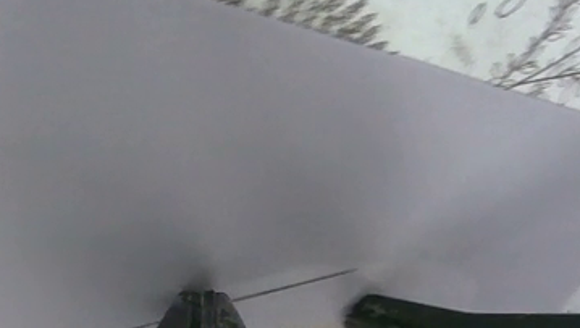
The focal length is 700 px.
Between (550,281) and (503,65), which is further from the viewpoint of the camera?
(550,281)

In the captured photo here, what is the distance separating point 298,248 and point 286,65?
47 millimetres

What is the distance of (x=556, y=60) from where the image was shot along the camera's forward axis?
16.8cm

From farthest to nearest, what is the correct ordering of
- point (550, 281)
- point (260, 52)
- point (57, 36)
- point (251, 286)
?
point (550, 281) → point (251, 286) → point (260, 52) → point (57, 36)

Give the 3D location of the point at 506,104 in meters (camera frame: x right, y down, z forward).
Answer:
(0.048, -0.013, 0.167)

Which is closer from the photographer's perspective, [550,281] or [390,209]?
[390,209]

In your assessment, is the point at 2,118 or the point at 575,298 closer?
the point at 2,118

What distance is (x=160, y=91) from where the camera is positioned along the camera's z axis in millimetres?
116

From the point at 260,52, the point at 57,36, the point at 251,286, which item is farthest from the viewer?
the point at 251,286

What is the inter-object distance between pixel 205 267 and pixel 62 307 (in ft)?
0.102

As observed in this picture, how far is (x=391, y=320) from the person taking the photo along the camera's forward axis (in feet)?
0.563

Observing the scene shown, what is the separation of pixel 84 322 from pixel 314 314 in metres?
0.061

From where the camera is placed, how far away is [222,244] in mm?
144

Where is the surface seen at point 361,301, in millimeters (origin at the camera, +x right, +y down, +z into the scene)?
(18, 35, 180)

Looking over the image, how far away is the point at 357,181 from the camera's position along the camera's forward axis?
15.5 cm

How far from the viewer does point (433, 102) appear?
0.153 metres

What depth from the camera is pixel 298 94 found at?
0.132 metres

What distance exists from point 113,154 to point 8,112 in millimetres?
20

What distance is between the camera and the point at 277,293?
0.162 m

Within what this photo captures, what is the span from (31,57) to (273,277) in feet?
0.258

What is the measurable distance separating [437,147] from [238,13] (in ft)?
0.215

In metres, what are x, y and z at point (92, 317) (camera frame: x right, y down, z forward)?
(-0.040, 0.031, 0.136)

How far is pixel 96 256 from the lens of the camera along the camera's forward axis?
5.04 inches
